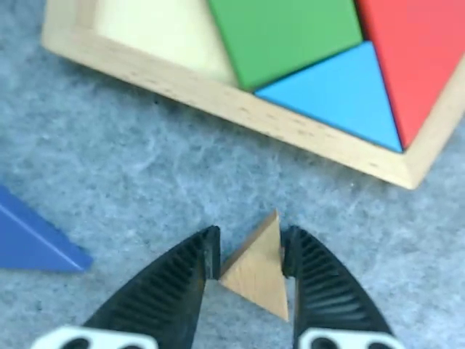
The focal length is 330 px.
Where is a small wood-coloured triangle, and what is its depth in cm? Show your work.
Location: (261, 280)
Endpoints: (222, 272), (280, 266)
Apparent size = sqrt((280 - 222)**2 + (272 - 266)**2) = 58 px
True size ~ 2.1 cm
Distance from the camera = focal length * true size / apparent size = 330 * 2.1 / 58 = 11.9 cm
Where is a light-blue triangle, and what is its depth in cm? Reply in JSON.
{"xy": [338, 90], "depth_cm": 9.2}
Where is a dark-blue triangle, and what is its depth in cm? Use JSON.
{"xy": [28, 243], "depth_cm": 11.5}
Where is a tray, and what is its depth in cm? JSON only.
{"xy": [217, 87], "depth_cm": 9.4}
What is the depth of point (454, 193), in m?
0.11
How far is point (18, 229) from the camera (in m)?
0.11
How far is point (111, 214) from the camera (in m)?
0.12
